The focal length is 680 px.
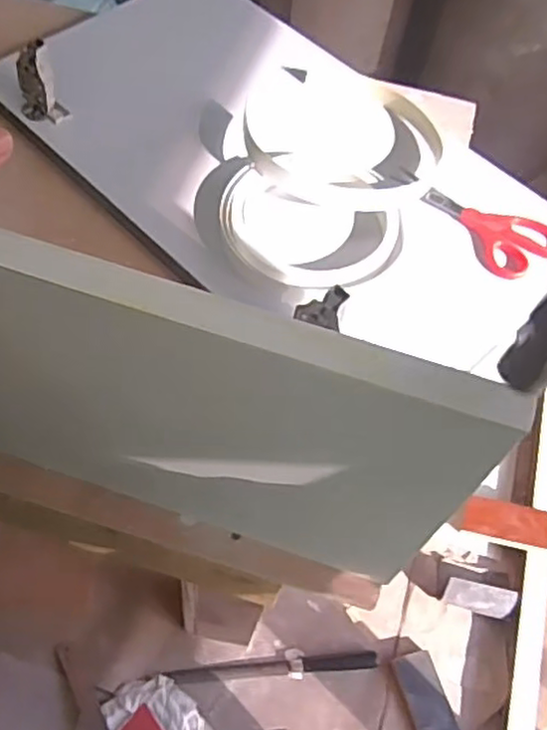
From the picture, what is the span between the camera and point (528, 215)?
69.0 cm

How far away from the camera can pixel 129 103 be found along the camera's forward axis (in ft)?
2.457

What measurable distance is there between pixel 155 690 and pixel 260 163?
2.333ft

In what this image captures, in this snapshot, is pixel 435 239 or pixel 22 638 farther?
pixel 22 638

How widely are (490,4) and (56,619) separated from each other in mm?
1298

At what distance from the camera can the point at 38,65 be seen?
0.679 m

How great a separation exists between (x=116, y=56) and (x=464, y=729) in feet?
3.223

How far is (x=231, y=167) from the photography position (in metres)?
0.700

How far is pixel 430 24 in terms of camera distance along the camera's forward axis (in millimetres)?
1514

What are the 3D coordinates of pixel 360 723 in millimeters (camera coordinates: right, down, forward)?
(121, 501, 930)

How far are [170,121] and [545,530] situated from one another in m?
0.801

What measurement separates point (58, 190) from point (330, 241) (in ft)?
0.911

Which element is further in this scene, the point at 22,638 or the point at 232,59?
the point at 22,638

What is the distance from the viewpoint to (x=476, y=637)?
1.019 m

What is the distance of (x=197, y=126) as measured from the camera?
73.4 cm

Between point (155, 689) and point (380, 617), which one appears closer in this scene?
point (155, 689)

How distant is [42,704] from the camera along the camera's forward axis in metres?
0.910

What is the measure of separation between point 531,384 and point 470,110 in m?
0.631

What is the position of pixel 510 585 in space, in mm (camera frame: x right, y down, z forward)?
(371, 347, 1070)

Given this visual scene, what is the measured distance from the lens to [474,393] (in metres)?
0.307

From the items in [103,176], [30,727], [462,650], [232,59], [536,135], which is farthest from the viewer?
[536,135]

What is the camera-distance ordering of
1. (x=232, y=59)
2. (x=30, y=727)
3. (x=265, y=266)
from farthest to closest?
(x=30, y=727) > (x=232, y=59) > (x=265, y=266)

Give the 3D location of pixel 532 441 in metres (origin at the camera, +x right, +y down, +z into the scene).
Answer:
(0.448, 0.134, 1.198)
